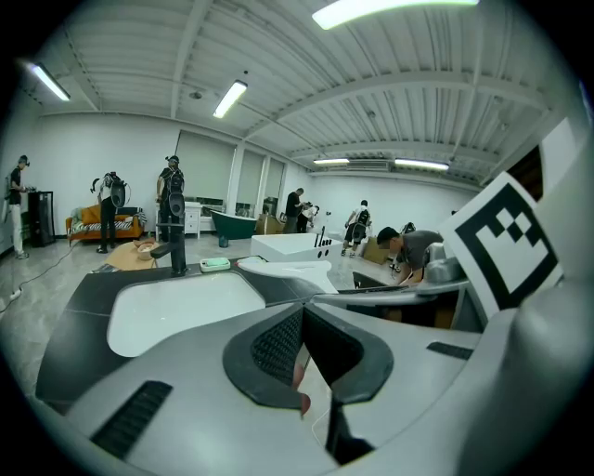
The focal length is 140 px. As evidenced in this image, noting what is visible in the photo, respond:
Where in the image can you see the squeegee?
[290, 271]

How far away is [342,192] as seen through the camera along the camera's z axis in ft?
14.67

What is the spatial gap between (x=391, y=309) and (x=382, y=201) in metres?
4.48

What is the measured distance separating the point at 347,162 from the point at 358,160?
38.9 centimetres

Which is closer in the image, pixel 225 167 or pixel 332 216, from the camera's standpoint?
pixel 225 167

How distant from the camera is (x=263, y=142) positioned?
3516mm

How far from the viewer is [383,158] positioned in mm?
3115

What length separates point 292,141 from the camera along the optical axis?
3.47 metres

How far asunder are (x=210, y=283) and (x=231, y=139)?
411.7cm

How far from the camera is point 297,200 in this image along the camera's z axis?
3614 millimetres

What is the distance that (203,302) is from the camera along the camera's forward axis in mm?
350

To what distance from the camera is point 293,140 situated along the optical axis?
340.9cm

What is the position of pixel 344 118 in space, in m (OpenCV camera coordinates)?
(0.832, -2.167, 2.067)

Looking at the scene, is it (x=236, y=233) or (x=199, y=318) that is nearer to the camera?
(x=199, y=318)

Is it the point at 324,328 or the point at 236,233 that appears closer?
the point at 324,328

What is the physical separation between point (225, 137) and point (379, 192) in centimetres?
457.7

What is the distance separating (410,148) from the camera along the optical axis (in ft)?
6.84

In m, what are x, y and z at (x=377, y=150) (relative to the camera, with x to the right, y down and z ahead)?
(1.719, -1.901, 2.581)
